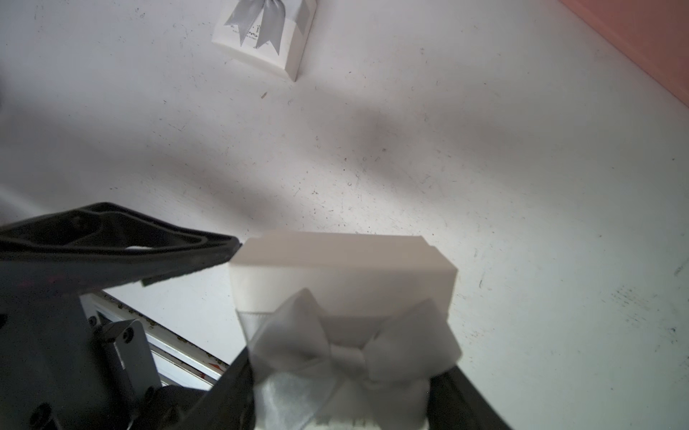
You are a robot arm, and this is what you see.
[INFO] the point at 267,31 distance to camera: 211 mm
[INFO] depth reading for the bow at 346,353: 75 mm
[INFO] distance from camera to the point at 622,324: 250 mm
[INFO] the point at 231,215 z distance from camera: 271 mm
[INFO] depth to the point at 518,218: 246 mm
